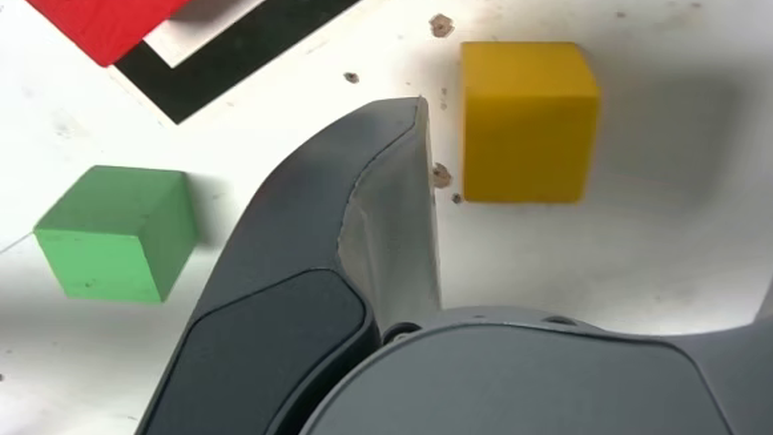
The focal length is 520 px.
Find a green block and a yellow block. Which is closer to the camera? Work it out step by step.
Green block: pixel (120, 236), depth ≈ 18.9 cm
Yellow block: pixel (530, 91), depth ≈ 14.9 cm
Depths: 14.9 < 18.9
Closer: yellow block
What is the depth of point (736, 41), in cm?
17.8
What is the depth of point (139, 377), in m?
0.316
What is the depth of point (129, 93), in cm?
20.1
